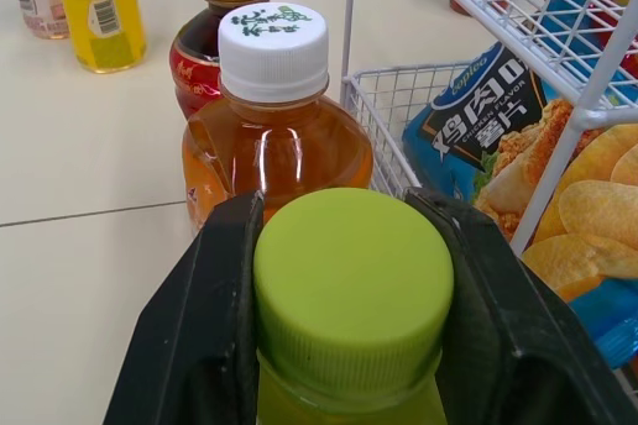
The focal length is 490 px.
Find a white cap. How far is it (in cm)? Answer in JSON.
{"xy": [271, 43], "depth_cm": 12.6}
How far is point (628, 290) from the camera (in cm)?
17.0
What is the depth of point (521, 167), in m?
0.212
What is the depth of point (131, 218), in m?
0.294
